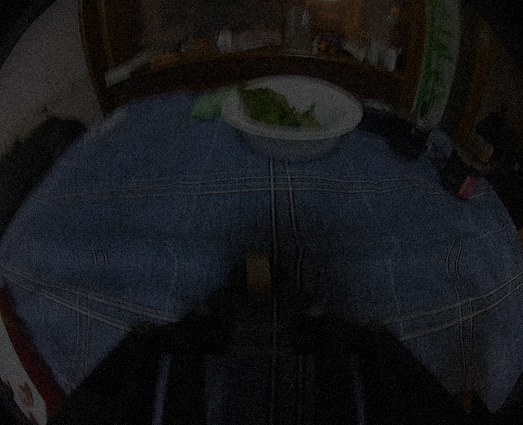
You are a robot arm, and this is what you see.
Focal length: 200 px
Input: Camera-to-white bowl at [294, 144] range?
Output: About 16.7 centimeters
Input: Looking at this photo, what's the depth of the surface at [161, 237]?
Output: About 14.5 centimeters
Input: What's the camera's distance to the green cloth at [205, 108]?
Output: About 28.0 centimeters
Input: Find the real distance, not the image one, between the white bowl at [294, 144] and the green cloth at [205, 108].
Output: About 19.8 centimeters
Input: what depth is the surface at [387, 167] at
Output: About 19.6 centimeters
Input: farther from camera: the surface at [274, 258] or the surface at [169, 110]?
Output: The surface at [169, 110]
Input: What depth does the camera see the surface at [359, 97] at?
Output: About 44.2 centimeters
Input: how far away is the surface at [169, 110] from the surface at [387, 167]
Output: About 38.3 centimeters
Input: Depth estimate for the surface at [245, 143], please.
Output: About 22.3 centimeters
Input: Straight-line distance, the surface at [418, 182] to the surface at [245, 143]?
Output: About 21.3 centimeters
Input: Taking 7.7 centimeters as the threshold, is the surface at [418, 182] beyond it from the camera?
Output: Yes
